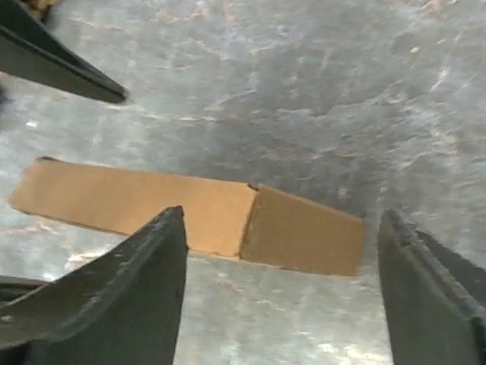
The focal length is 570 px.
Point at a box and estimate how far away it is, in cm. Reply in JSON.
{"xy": [253, 224], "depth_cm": 18.8}
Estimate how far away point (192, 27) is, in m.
0.35
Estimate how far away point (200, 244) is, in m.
0.19
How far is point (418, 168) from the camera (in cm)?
24.8
